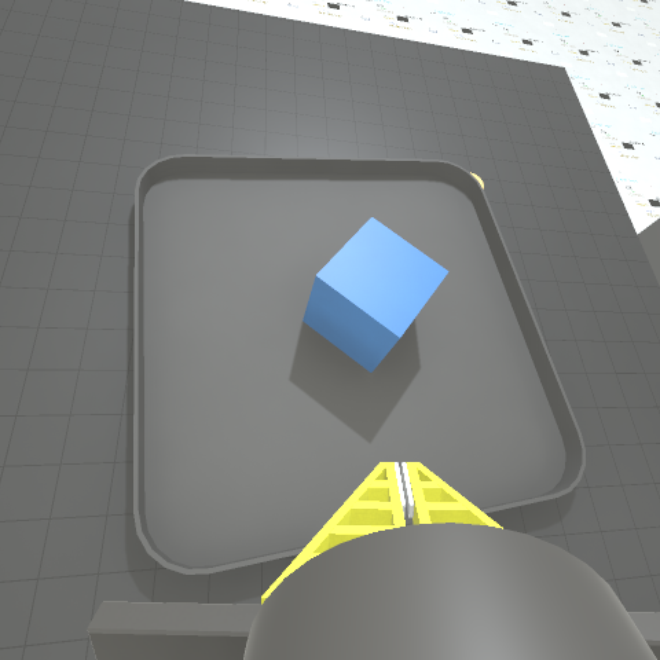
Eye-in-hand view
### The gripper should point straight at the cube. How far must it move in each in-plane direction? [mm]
Left: 3 millimeters; up: 22 millimeters

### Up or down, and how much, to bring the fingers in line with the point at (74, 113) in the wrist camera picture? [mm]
Up: 120 millimeters

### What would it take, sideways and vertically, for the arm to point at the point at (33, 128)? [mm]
Left: 229 millimeters; up: 109 millimeters

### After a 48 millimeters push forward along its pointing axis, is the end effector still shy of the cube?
Yep

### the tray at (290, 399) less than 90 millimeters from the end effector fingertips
Nope

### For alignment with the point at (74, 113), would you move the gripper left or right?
Left

